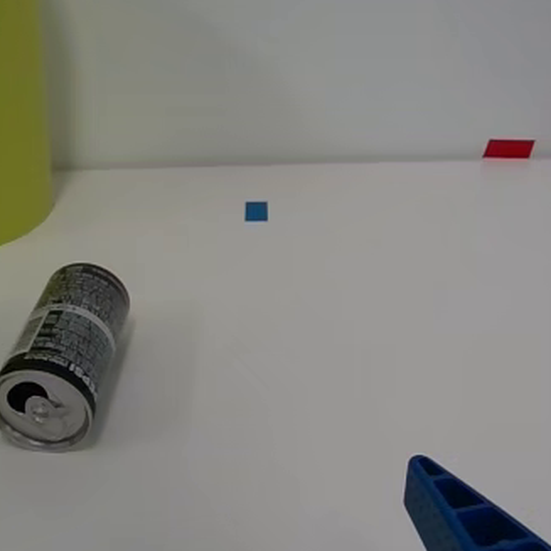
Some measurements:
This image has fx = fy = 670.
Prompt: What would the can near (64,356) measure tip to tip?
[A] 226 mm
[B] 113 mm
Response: B

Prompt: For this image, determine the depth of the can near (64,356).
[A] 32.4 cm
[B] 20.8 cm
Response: A

